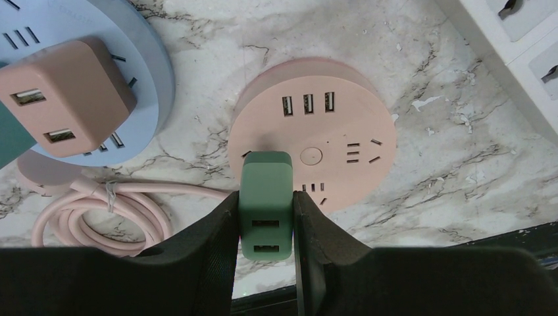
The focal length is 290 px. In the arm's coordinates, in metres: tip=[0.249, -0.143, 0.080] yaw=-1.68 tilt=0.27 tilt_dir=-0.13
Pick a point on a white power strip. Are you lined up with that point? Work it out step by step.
White power strip: at (510, 35)
Where the gripper would land: (267, 197)
Gap right in the picture: about 0.121 m
Gap up in the picture: about 0.073 m
Picture right, in the arm's axes = (cos(yaw), sin(yaw)) = (cos(-1.68), sin(-1.68)) = (-0.109, -0.994)
Picture up, in the arm's axes = (-sin(yaw), cos(yaw)) = (0.994, -0.109)
Move = gap right * picture right + gap up * picture up = 0.121 * (-0.109, -0.994) + 0.073 * (0.994, -0.109) = (0.059, -0.128) m
Goal = tip + move = (0.249, -0.143) + (0.059, -0.128) = (0.308, -0.271) m
Length of the move = sqrt(0.059^2 + (-0.128)^2) = 0.141 m
Lined up (within 0.02 m)? 0.141 >= 0.02, so no
